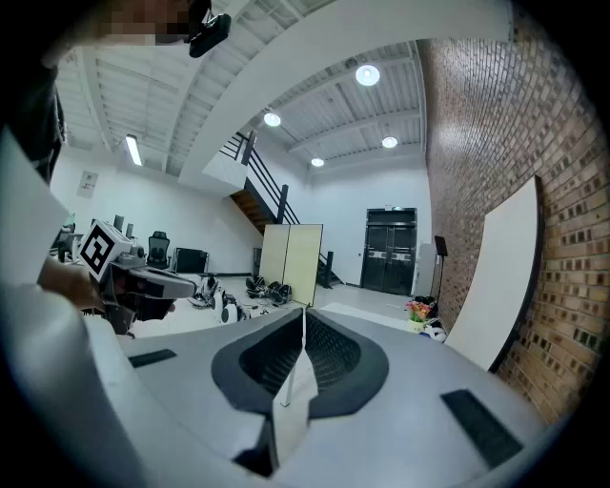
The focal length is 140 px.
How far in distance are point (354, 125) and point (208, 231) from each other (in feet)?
20.135

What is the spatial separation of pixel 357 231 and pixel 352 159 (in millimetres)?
3510

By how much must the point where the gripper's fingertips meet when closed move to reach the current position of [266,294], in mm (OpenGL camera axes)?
(-860, -1169, -2911)

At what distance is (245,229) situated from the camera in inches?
191.84

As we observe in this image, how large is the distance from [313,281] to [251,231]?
126.90 inches

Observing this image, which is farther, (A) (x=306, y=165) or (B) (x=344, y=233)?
(A) (x=306, y=165)

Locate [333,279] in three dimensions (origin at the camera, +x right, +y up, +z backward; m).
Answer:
(1.150, -1.667, -5.714)

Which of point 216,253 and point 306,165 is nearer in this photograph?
point 216,253

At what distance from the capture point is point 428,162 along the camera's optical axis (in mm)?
3930

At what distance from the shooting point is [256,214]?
4.577 meters

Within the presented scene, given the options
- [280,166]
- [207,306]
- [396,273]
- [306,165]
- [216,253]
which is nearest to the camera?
[207,306]

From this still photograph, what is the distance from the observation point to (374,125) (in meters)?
4.024

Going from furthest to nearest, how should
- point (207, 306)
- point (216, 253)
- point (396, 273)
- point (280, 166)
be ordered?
point (280, 166), point (396, 273), point (216, 253), point (207, 306)

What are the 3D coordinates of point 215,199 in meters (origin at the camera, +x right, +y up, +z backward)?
(-2.790, 1.242, -3.961)

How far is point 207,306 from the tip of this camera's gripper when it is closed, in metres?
2.761

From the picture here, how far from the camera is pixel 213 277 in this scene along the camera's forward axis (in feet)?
8.225

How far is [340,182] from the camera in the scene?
651.4 cm

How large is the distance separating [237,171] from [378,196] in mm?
5274

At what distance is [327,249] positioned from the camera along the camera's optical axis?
6.449 m

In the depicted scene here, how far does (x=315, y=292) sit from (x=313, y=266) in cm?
156.6

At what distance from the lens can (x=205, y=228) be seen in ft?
12.279

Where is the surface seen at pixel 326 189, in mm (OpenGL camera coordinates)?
(1062, 2517, -6891)

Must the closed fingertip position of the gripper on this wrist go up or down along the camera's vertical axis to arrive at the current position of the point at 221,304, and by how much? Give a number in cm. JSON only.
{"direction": "down", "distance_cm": 83.9}

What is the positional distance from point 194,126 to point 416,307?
11.430 feet

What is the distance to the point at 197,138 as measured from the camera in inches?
61.51

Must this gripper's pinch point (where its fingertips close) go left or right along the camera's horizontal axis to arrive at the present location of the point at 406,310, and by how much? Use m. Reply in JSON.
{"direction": "right", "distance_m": 2.681}
